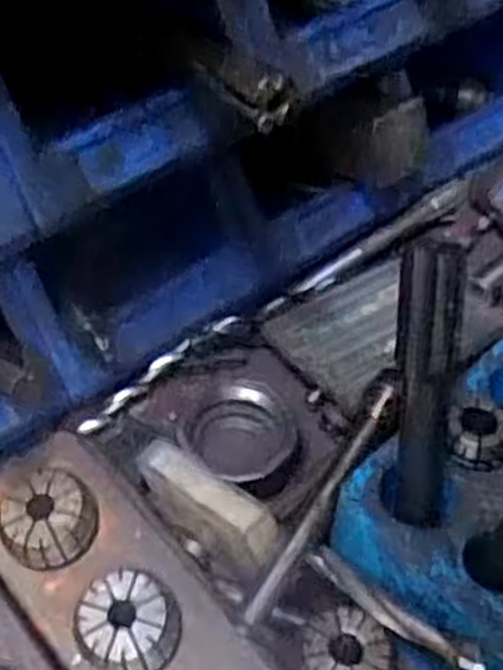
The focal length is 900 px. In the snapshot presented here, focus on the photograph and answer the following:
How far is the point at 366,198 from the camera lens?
17.24 inches

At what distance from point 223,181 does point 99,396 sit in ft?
0.355

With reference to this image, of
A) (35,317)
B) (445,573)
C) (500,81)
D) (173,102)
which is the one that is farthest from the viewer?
(500,81)

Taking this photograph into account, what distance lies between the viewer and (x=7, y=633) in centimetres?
26.5

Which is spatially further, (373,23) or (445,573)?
(373,23)

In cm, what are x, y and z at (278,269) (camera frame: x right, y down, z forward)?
(1.1, -3.1, 41.5)

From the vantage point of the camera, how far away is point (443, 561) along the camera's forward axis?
0.951 ft

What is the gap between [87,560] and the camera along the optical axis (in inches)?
11.67

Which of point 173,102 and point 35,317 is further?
point 35,317

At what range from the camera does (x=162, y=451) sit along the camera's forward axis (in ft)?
1.094

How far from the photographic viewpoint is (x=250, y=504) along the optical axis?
30.3 cm

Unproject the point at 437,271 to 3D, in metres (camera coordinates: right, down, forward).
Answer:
(0.054, -0.019, 0.269)

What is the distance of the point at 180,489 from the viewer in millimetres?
319

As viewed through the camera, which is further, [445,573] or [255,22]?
[255,22]

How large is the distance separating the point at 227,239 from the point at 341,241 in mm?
62

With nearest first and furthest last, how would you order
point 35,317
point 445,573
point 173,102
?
point 445,573
point 173,102
point 35,317

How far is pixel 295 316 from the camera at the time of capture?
405 mm

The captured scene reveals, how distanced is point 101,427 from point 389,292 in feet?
0.470

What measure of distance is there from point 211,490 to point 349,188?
18.2 cm

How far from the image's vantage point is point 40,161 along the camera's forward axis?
293 millimetres

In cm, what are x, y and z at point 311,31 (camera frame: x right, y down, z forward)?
(2.3, -11.7, 34.8)

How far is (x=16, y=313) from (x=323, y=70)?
153mm

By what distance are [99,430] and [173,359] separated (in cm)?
4.6
